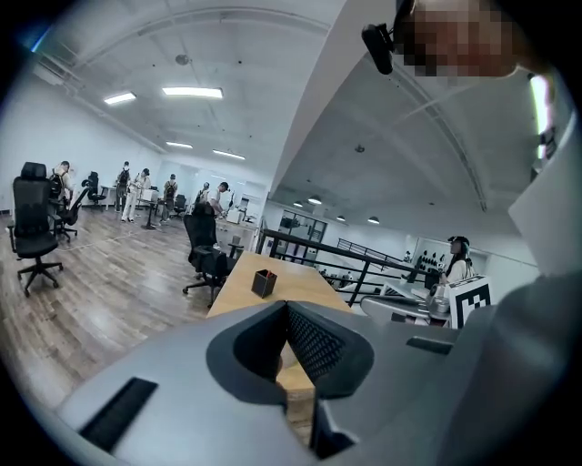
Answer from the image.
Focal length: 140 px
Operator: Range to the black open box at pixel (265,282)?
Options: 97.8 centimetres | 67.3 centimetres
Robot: 67.3 centimetres
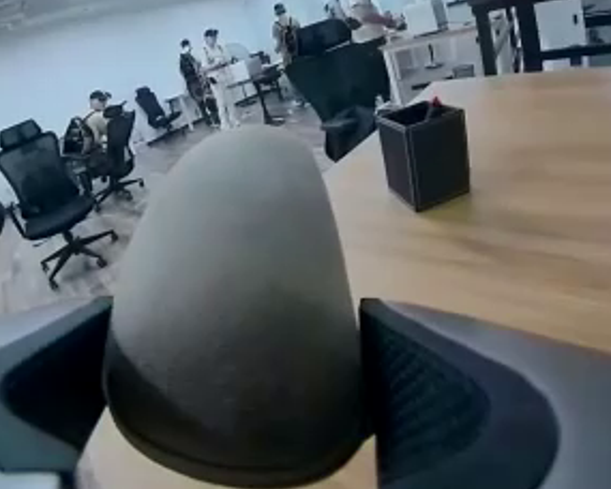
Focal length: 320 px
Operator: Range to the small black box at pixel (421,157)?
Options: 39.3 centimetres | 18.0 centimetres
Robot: 39.3 centimetres
